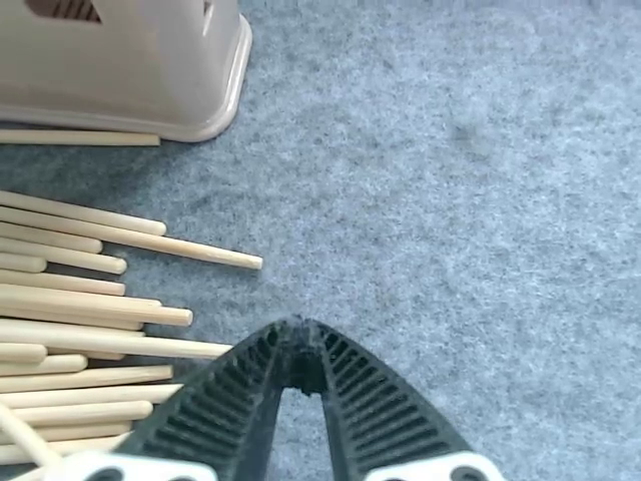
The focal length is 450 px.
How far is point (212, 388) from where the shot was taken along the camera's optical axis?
96 millimetres

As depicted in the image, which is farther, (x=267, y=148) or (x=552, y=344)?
(x=267, y=148)

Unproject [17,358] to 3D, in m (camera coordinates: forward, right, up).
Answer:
(0.146, -0.102, -0.038)

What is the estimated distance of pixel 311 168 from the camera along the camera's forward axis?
0.603 ft

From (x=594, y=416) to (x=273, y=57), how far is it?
0.190 meters

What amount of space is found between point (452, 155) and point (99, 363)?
154mm

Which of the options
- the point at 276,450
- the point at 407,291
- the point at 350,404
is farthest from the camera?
the point at 407,291

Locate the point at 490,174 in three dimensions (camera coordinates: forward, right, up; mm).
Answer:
(185, 65, 27)

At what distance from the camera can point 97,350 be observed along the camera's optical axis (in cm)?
15.1

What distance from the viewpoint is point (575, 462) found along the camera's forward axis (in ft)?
0.484

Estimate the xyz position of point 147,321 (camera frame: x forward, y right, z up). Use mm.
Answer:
(154, -63, -27)

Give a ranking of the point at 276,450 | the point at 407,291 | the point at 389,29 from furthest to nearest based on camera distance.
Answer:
the point at 389,29, the point at 407,291, the point at 276,450

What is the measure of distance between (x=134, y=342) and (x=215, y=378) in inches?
2.58

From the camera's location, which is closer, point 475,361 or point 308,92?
point 475,361

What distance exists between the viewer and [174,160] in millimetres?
183

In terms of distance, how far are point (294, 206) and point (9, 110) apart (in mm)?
124

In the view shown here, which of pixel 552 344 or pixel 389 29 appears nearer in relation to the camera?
pixel 552 344

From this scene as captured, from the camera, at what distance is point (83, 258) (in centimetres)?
16.2

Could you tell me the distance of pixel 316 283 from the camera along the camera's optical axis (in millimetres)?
166

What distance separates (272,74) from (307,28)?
0.103ft

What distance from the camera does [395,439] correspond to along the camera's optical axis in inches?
3.27

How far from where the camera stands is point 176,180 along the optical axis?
0.179 m
